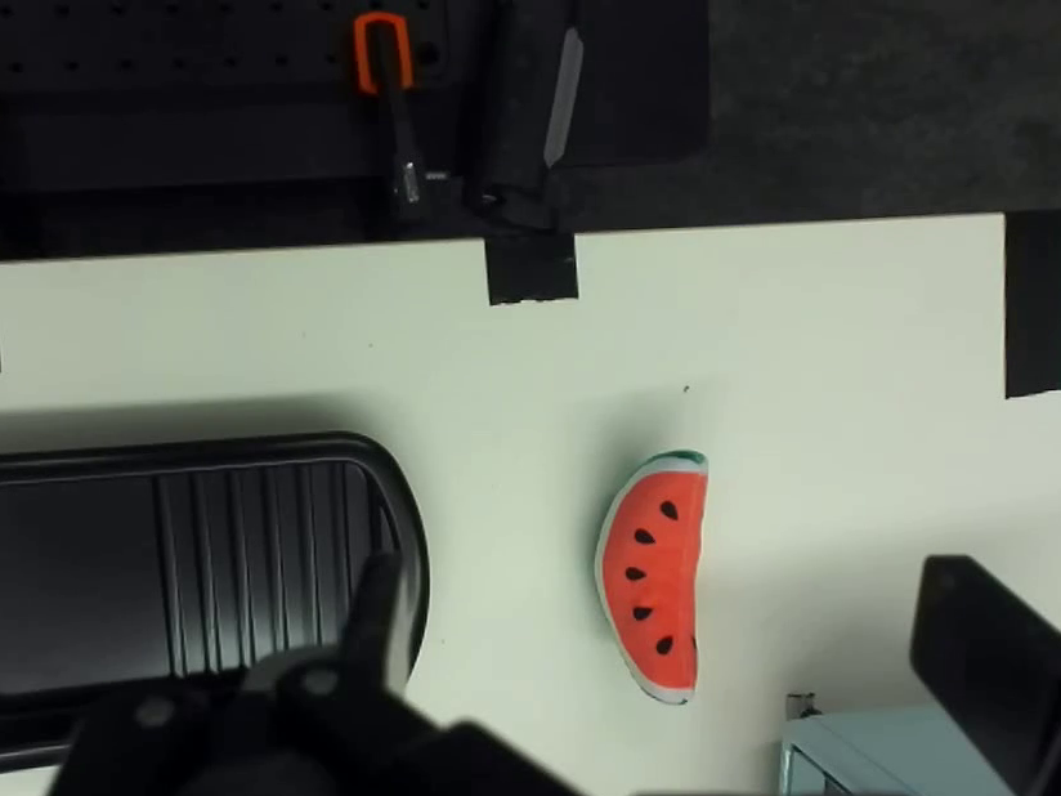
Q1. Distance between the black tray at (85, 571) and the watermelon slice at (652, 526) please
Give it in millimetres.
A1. Estimated: 288 millimetres.

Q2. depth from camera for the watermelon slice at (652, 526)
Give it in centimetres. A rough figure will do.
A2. Somewhere near 49 centimetres.

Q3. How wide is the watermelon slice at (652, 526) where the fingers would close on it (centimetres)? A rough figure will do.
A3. I'd estimate 5 centimetres.

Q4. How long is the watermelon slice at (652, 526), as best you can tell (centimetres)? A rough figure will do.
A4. I make the watermelon slice at (652, 526) about 12 centimetres.

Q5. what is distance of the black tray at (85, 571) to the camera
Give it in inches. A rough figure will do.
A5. Approximately 18 inches.

